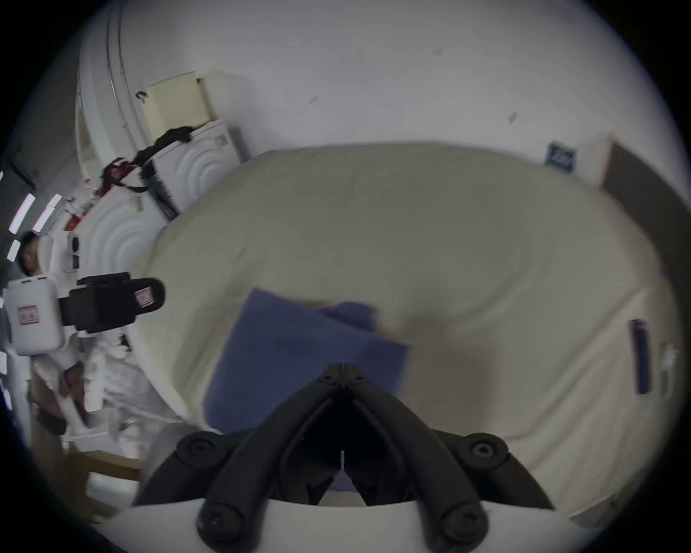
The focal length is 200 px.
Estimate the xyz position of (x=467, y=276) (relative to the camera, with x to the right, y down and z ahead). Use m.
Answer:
(0.175, 0.000, 0.261)

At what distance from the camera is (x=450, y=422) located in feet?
0.506

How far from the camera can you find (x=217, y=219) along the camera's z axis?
55.3 centimetres

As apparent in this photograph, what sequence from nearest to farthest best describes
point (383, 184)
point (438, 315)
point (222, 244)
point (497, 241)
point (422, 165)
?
point (438, 315)
point (497, 241)
point (222, 244)
point (383, 184)
point (422, 165)

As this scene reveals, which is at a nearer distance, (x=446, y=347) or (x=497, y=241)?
(x=446, y=347)

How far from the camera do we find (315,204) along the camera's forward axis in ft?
1.524

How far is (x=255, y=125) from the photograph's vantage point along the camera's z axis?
101.4 centimetres

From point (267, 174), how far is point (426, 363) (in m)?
0.832

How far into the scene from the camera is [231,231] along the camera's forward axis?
47.1 cm

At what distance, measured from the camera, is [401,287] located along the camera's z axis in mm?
273

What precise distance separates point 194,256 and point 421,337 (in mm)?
556

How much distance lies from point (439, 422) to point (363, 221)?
13.50 inches

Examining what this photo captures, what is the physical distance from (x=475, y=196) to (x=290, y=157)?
0.817 meters

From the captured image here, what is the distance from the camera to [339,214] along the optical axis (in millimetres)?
416

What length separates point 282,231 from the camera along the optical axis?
415 mm

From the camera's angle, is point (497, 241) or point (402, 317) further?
point (497, 241)

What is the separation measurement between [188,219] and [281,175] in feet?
1.363

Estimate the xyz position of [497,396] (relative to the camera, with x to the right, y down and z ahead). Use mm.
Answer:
(164, 129, 156)

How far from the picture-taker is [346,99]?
0.767 metres

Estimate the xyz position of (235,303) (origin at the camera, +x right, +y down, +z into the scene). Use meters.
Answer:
(-0.185, 0.044, 0.312)

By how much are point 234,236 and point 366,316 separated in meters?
0.390

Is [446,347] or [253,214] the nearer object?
[446,347]

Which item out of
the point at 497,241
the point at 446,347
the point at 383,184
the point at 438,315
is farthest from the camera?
the point at 383,184
